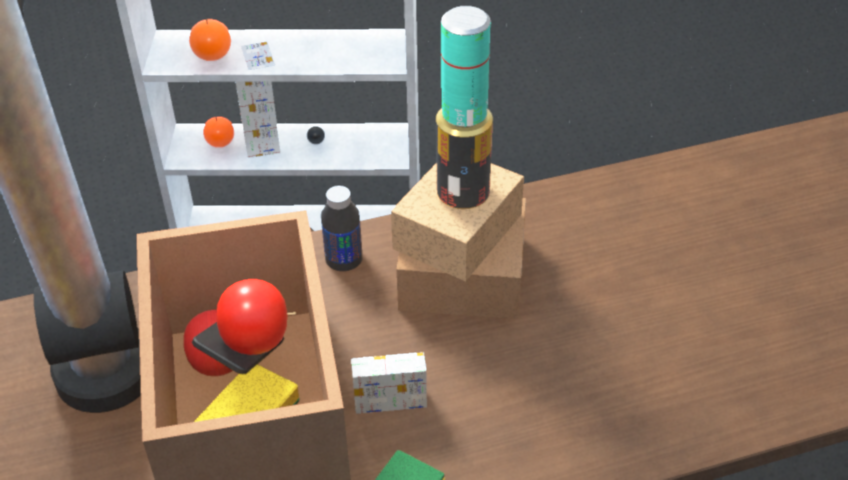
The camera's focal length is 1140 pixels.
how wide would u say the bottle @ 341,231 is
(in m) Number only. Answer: 0.05
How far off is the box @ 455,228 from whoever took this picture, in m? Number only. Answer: 1.37
